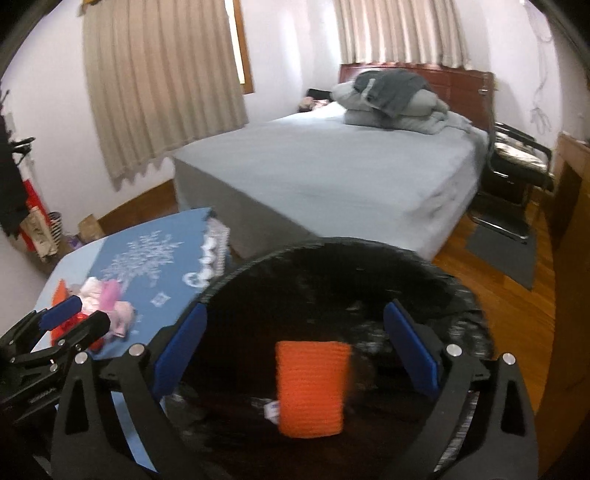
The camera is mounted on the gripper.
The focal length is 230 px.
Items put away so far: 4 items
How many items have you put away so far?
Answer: I have put away 4 items so far.
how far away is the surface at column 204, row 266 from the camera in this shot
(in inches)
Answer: Its depth is about 14.1 in.
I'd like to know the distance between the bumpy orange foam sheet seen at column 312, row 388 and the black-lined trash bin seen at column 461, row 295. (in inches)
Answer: ~8.3 in
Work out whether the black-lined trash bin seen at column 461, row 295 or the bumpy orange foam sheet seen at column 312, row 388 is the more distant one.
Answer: The bumpy orange foam sheet is deeper.
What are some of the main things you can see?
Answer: Bed, curtains, chair, lined bin, orange textured item
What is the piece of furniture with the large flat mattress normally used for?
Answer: It is normally used for sleeping or resting on.
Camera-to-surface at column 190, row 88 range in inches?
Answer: Maybe 62.9 in.
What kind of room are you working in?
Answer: A bedroom
